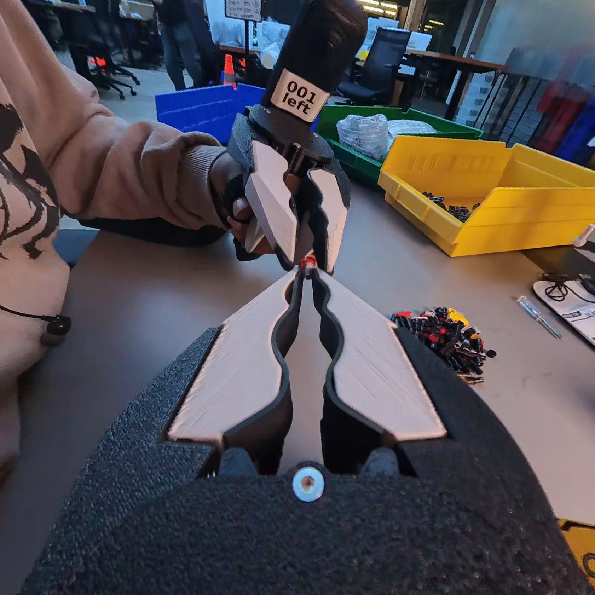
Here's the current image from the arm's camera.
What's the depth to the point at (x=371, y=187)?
54.8 cm.
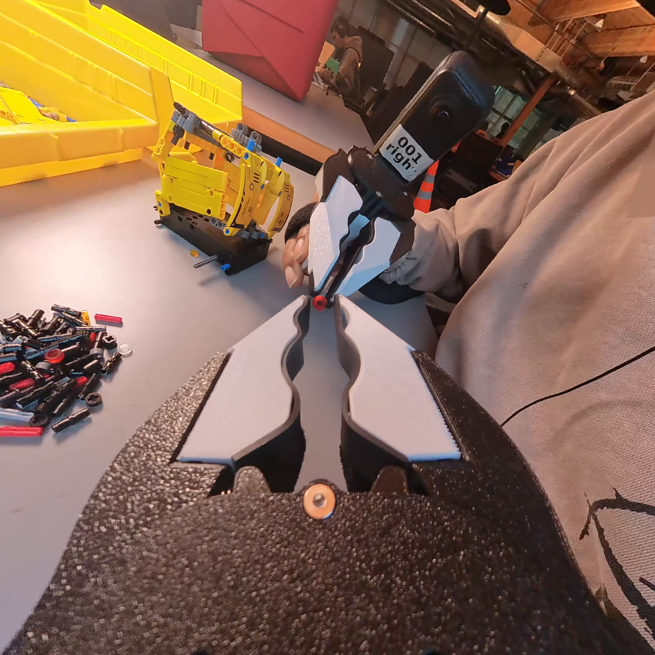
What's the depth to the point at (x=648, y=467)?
14.1 cm.
